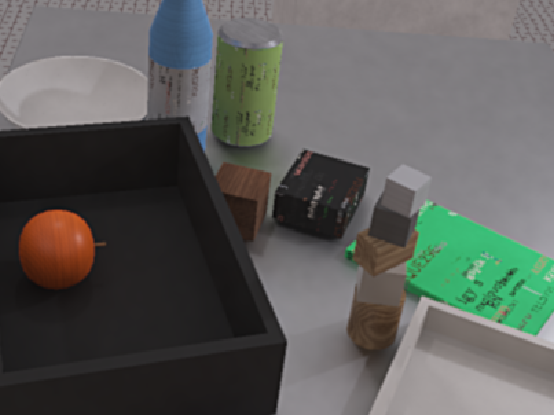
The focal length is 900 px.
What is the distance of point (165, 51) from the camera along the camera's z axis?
830mm

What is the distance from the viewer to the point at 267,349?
626 mm

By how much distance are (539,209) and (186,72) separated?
382mm

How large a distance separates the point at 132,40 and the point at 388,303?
566 mm

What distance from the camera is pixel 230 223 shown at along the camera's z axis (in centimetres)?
72.7

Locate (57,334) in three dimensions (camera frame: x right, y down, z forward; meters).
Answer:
(-0.172, 0.099, 0.708)

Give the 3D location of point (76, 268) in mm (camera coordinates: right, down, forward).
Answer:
(-160, 49, 719)

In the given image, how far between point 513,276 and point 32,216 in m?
0.438

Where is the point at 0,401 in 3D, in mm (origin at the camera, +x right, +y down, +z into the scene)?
(-176, 124, 578)

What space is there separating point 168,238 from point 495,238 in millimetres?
308

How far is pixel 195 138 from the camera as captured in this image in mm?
822

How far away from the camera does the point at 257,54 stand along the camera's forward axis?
885mm

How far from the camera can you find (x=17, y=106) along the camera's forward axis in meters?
0.940

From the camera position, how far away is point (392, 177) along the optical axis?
657mm

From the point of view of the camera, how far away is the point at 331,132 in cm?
99.6

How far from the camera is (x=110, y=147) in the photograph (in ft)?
2.731
